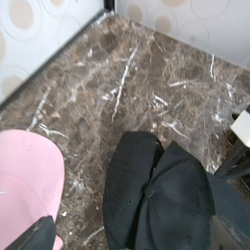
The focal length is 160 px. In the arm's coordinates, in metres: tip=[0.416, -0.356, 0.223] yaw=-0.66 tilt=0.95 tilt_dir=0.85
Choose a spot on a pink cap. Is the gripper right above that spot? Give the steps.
Pink cap: at (10, 163)
Where the gripper would land: (123, 222)
Offset right in the picture ≈ -0.190 m
Offset up in the picture ≈ 0.083 m
Picture right, in the arm's axes = (cos(yaw), sin(yaw)) = (cos(-0.66), sin(-0.66)) = (0.790, -0.613)
Picture up, in the arm's axes = (-sin(yaw), cos(yaw)) = (0.613, 0.790)
Move = offset right * picture right + offset up * picture up = -0.190 * (0.790, -0.613) + 0.083 * (0.613, 0.790) = (-0.099, 0.182) m
Goal = tip + move = (0.416, -0.356) + (-0.099, 0.182) = (0.317, -0.174) m
Length of the move = sqrt((-0.099)^2 + 0.182^2) = 0.207 m
Lined up (within 0.02 m)? 0.207 >= 0.02, so no
